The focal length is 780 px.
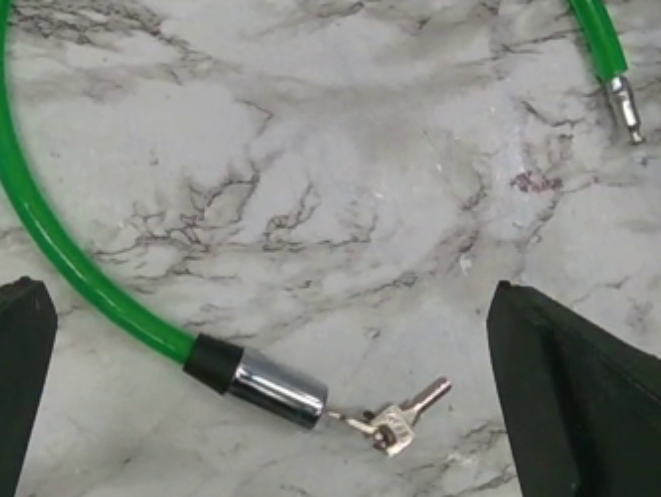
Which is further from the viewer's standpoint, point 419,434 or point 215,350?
point 419,434

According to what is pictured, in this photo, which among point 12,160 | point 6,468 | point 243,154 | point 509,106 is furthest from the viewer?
point 509,106

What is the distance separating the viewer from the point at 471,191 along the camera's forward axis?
354 mm

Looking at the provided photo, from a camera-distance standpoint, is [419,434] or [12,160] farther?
[419,434]

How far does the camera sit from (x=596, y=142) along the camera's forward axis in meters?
0.366

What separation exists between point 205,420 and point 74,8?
184 millimetres

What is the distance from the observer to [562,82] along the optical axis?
0.365 metres

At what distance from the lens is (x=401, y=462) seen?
0.342 meters

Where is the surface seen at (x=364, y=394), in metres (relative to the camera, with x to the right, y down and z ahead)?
(0.014, 0.063, 0.340)

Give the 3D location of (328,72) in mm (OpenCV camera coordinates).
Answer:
(-1, -79, 345)

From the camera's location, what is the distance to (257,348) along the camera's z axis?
33.3 cm

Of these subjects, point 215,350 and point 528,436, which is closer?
point 528,436

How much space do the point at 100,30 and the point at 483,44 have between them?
0.173m

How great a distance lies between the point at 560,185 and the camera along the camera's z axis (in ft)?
1.187

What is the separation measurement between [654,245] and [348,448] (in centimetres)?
17.1

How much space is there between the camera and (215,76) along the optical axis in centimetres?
33.6

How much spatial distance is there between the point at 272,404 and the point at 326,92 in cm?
13.7

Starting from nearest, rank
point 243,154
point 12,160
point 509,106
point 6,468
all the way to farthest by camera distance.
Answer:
point 6,468 < point 12,160 < point 243,154 < point 509,106

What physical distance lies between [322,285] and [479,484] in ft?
0.363

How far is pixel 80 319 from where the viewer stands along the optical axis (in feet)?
1.053

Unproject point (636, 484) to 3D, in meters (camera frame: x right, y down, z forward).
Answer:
(0.034, 0.026, 0.089)

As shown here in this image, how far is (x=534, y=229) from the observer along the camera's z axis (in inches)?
14.12

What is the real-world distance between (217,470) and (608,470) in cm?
25.3
